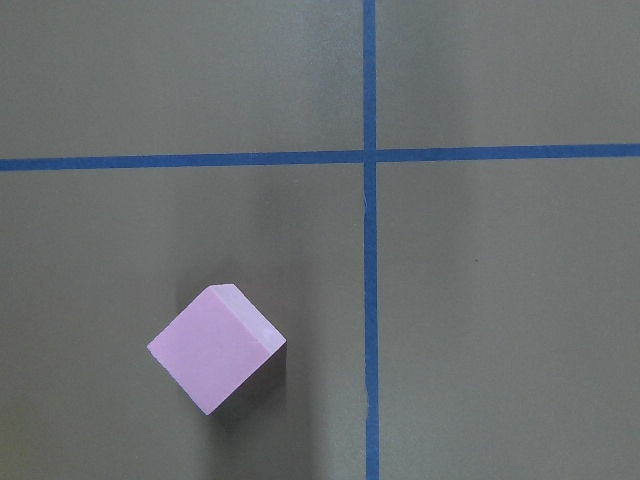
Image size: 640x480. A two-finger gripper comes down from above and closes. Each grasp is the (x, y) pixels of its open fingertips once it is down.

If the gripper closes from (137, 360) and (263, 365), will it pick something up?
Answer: No

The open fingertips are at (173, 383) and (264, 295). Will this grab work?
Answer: Yes

